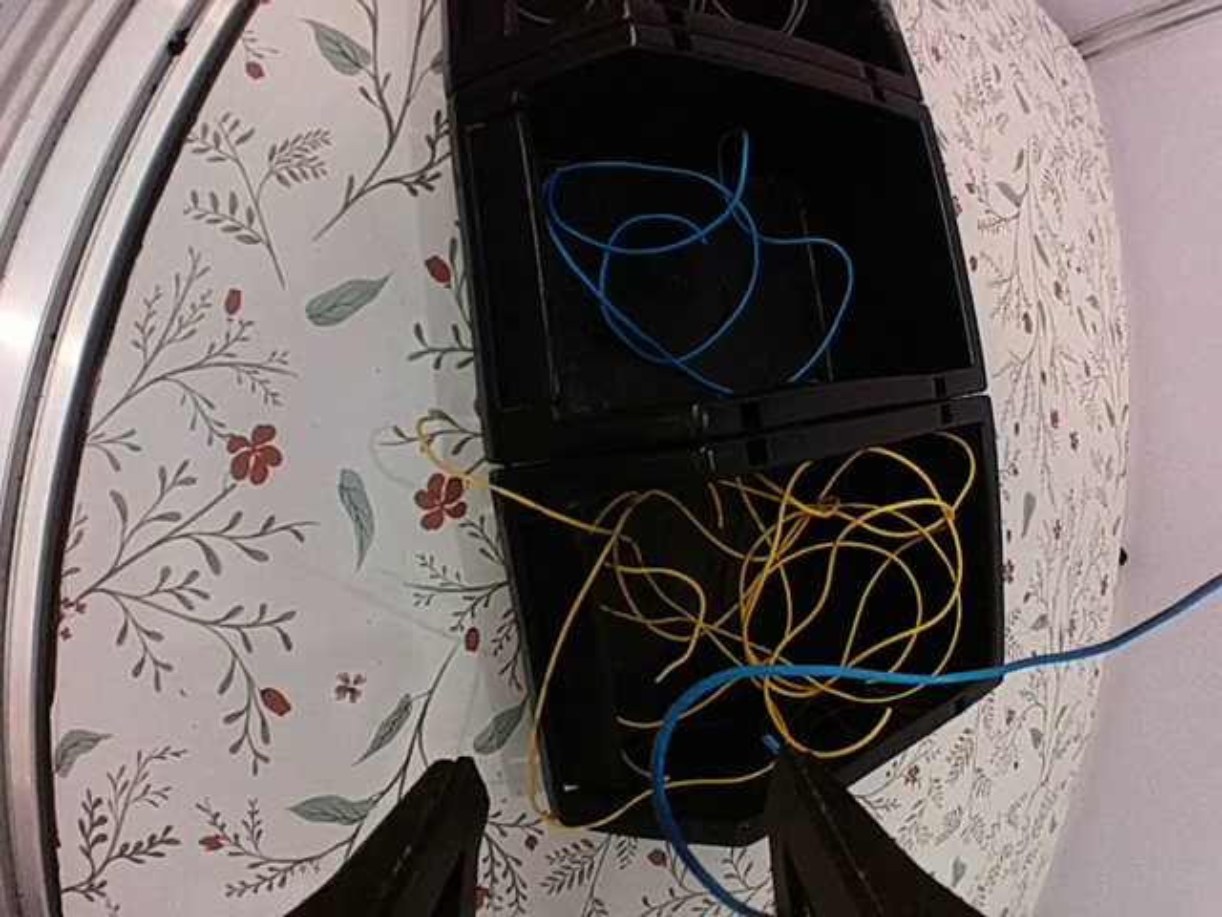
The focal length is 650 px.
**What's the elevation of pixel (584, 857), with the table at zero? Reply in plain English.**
It's 0.000 meters up.

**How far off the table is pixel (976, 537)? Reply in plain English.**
It's 0.074 meters up.

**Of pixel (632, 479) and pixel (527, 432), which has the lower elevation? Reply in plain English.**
Pixel (527, 432) is lower.

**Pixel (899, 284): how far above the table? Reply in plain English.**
Its height is 0.052 meters.

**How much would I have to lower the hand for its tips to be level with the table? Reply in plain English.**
The tips are 0.127 meters up.

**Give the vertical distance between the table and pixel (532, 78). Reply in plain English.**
It's 0.054 meters up.

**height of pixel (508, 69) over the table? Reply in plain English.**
It's 0.048 meters up.

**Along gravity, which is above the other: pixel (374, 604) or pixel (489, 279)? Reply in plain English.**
Pixel (489, 279) is higher.

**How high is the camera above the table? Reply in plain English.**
It's 0.212 meters up.

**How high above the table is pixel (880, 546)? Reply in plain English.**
It's 0.029 meters up.

